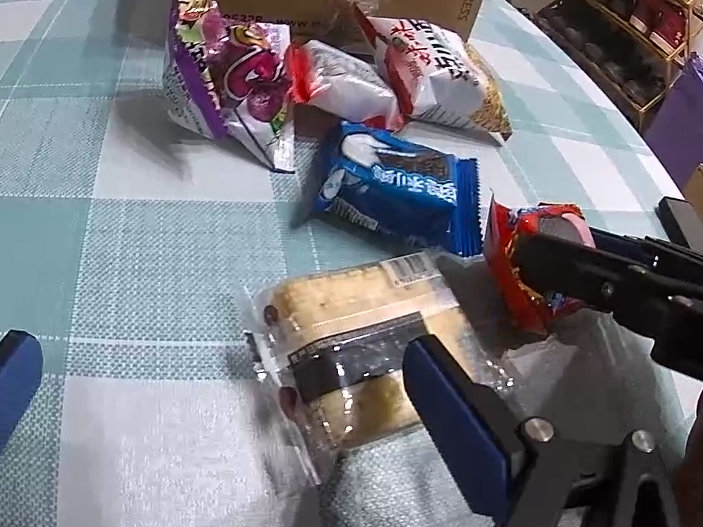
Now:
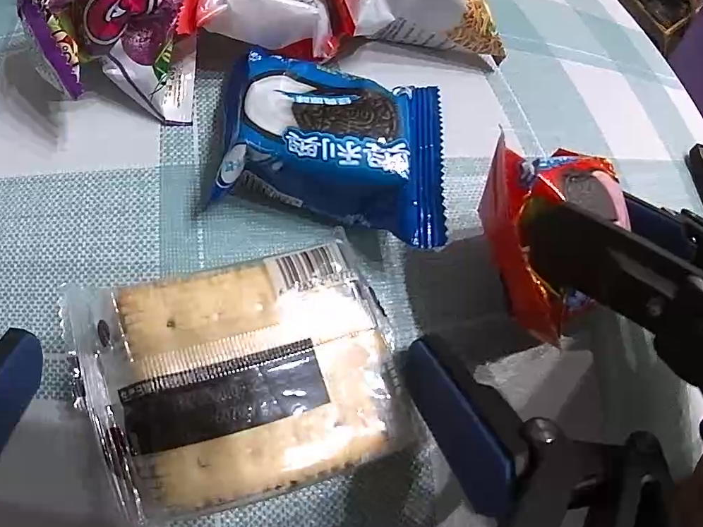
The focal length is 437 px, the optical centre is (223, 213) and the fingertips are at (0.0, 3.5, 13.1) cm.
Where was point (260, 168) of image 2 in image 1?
[351, 192]
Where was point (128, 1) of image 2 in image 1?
[261, 68]
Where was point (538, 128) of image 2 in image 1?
[537, 188]
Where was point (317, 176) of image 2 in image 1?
[391, 200]
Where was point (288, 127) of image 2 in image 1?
[373, 162]
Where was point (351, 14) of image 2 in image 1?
[411, 98]
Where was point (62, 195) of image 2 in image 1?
[196, 217]
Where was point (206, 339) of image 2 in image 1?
[348, 314]
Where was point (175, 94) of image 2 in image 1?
[281, 149]
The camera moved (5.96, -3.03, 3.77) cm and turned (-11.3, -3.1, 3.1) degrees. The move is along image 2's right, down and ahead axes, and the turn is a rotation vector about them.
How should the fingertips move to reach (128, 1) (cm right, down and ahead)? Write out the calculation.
Same point in image 1: (261, 68)
Lens distortion: too large to triangulate
Depth by eye ≈ 14.9 cm
Right of the camera ≈ -3.6 cm
Down from the camera ≈ -8.0 cm
From the fingertips = (right, down, depth) - fingertips = (-3.6, -8.0, 14.9) - (0.0, 3.5, 13.1) = (-3.6, -11.5, 1.8) cm
If I closed now, would that point be between the fingertips? no
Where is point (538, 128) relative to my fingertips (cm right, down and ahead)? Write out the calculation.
Same point in image 1: (537, 188)
Lens distortion: too large to triangulate
Depth by eye ≈ 18.7 cm
Right of the camera ≈ 16.9 cm
Down from the camera ≈ -4.5 cm
From the fingertips = (right, down, depth) - fingertips = (16.9, -4.5, 18.7) - (0.0, 3.5, 13.1) = (16.9, -8.0, 5.6) cm
If I closed now, would that point be between the fingertips? no
